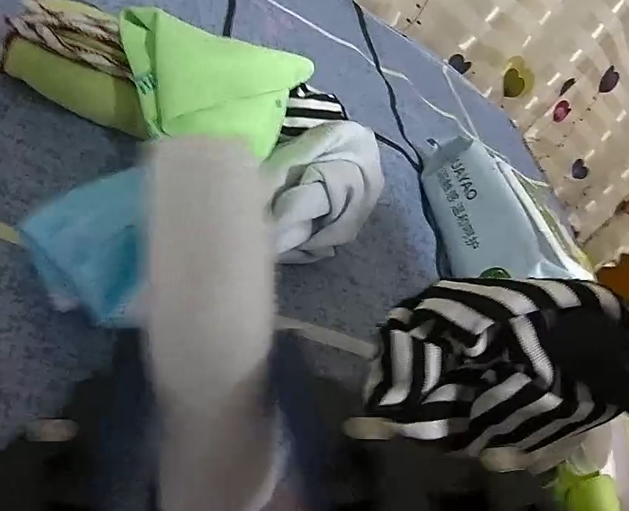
Point 492,97 appears at a camera distance of 0.764 m.
From point 525,12 to point 517,2 it is 0.036 m.
Looking through the camera, point 525,12 is about 0.611 m away.
The depth of point 434,462 is 0.080 m.
Point 344,274 lies at a distance from point 80,32 of about 0.160 m.
The 3D distance between point 492,97 and point 106,190 comes to 0.795 m.
Given point 80,32 and point 517,2, the farther one from the lens is point 517,2.
The distance between the camera and point 106,190 comes out to 0.130 m.
